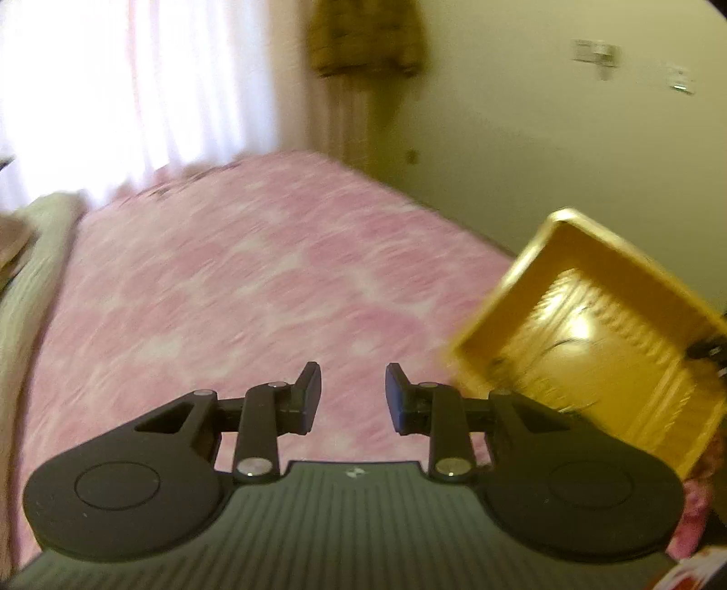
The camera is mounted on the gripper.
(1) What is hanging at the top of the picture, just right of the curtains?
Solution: It looks like a jacket.
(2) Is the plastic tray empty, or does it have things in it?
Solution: It has things in it
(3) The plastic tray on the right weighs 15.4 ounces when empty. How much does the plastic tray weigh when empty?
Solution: 15.4 ounces
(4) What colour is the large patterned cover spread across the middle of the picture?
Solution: The cover is pink with paler patches.
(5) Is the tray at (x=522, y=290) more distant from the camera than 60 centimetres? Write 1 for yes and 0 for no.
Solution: 0
